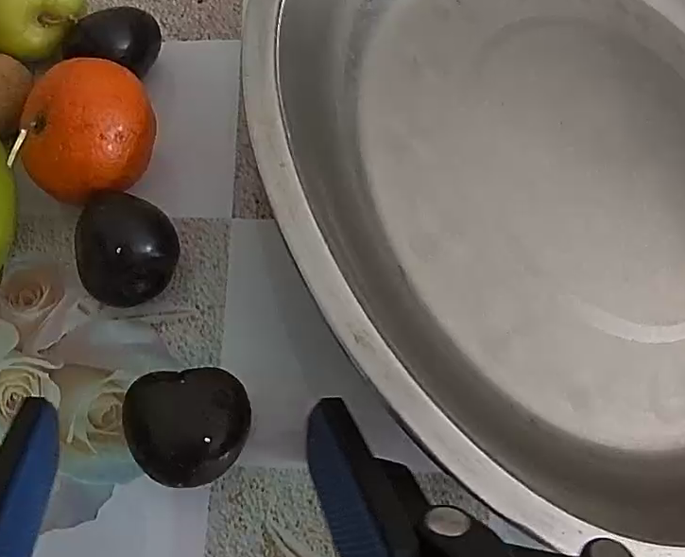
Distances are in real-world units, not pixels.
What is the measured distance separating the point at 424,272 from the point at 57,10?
4.81 inches

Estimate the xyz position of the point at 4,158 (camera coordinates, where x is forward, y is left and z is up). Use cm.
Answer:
(11.9, 8.0, 2.9)

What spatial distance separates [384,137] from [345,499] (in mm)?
98

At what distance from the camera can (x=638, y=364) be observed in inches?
5.73

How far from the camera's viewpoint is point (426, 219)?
0.493 feet

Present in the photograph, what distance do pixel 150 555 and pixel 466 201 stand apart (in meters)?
0.12

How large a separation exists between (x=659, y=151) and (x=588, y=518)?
0.12 metres

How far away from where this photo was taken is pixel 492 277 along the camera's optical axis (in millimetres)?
148

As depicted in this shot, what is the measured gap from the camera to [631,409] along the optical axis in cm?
14.1

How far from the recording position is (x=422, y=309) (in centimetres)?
14.1

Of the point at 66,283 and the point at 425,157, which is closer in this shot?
the point at 66,283

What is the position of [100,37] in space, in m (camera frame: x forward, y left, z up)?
(0.137, 0.062, 0.066)

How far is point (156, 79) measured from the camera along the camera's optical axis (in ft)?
0.52

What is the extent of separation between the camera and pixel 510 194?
15.7cm

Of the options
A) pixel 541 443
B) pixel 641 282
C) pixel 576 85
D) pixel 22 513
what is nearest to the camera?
pixel 22 513

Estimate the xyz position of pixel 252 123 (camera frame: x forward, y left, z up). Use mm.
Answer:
(119, 18, 33)

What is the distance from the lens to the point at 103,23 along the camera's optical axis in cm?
13.7

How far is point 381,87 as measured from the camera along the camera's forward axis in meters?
0.16

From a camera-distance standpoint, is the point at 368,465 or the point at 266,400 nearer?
the point at 368,465

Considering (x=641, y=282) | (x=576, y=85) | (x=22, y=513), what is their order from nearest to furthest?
(x=22, y=513), (x=641, y=282), (x=576, y=85)

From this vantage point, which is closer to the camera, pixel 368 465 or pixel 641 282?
pixel 368 465

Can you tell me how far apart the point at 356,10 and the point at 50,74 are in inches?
3.56

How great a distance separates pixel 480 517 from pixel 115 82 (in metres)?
0.13
